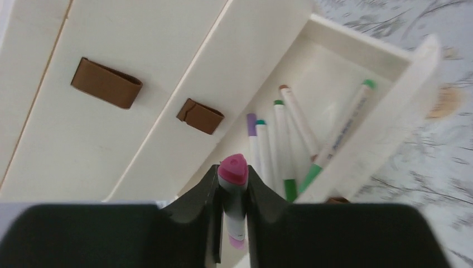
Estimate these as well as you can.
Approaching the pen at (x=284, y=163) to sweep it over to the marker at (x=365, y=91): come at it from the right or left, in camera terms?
Left
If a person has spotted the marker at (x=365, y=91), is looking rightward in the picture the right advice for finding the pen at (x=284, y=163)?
No
